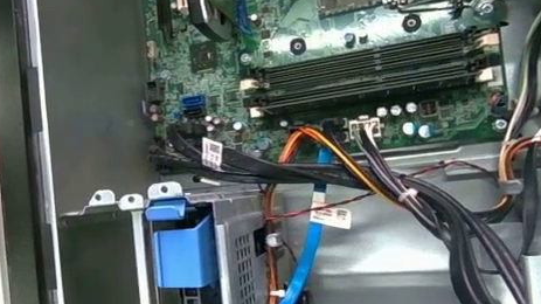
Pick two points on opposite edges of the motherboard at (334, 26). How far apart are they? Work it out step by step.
Physical size ≈ 24.8 cm
Edge pixels: (146, 26), (499, 26)
Size in pixels = 499 − 146 = 353 px
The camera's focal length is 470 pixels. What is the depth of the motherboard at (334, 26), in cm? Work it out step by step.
Depth = focal length × physical size / size in pixels = 470 × 24.8 / 353 = 33.0 cm
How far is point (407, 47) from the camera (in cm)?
29.8
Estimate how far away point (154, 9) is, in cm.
37.2
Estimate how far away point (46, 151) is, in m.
0.22
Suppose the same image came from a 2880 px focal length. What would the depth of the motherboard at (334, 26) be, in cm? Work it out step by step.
Depth = focal length × physical size / size in pixels = 2880 × 24.8 / 353 = 202.3 cm
